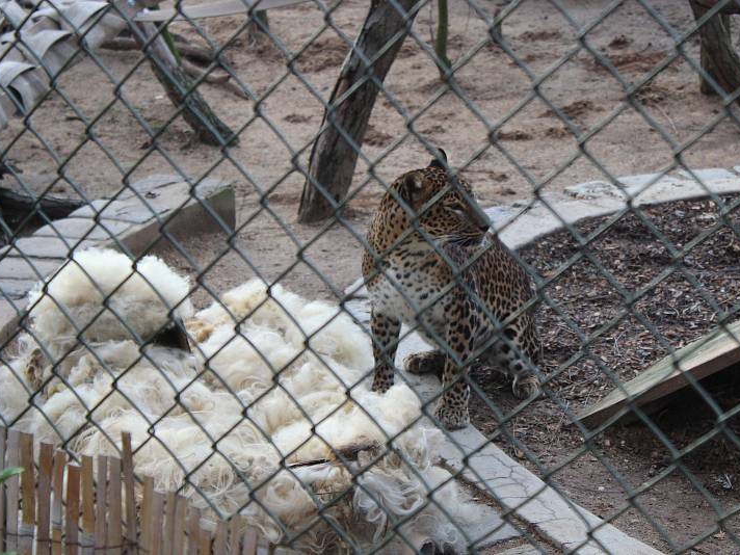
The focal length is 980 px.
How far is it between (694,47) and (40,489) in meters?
9.33

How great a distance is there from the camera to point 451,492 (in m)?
3.28

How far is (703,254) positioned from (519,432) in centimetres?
213

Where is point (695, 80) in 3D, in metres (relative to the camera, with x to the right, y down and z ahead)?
(3.23, -1.96, 9.66)

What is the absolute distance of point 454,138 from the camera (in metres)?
8.76

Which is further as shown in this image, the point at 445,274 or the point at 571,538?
the point at 445,274

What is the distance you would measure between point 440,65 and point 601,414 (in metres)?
2.20

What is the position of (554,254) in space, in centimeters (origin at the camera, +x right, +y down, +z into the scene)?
(112, -14, 592)

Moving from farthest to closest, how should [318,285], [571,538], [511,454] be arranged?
1. [318,285]
2. [511,454]
3. [571,538]

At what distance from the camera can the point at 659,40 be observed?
413 inches

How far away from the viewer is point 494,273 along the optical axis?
179 inches

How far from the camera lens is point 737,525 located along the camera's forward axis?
365cm

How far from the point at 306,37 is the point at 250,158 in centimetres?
389

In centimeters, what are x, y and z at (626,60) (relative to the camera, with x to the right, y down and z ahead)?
(266, -225, 1011)

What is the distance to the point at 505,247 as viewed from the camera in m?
2.03

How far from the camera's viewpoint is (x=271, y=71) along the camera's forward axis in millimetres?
11003

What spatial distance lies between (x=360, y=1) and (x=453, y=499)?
34.2 feet

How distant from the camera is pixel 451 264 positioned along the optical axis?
2.07m

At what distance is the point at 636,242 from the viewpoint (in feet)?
19.8

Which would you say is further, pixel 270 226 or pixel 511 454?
pixel 270 226

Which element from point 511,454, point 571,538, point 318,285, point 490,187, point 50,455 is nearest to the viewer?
point 50,455

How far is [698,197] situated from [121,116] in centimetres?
572

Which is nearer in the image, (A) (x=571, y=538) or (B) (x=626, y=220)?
(A) (x=571, y=538)
